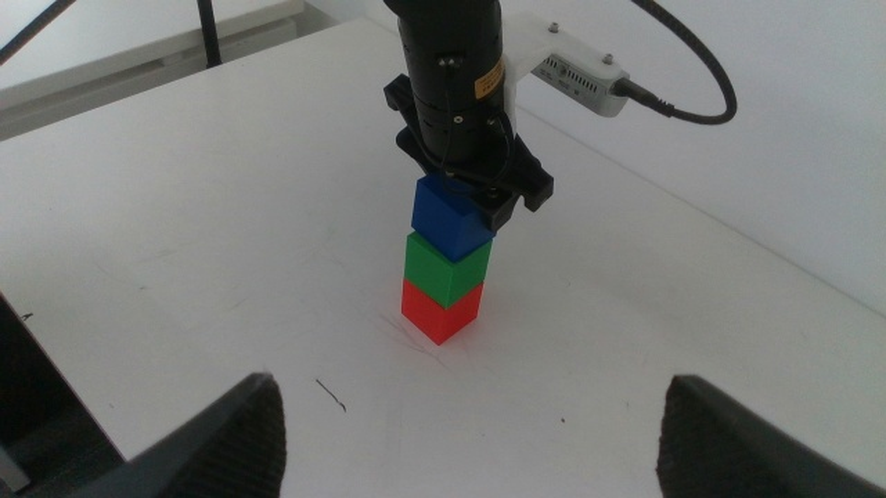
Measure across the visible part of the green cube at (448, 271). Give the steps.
Real span ≈ 6.6 cm
Endpoints: (405, 267), (484, 276)
Span in the image = √((484 − 405)² + (276 − 267)²) = 80 px
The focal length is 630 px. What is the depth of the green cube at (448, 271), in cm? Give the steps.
Distance = focal length × real span / span in the image = 630 × 6.6 / 80 = 52.0 cm
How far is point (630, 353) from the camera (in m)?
0.576
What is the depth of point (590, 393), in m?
0.542
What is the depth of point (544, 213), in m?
0.696
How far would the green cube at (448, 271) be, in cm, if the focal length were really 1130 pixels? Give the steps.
Distance = focal length × real span / span in the image = 1130 × 6.6 / 80 = 93.2 cm
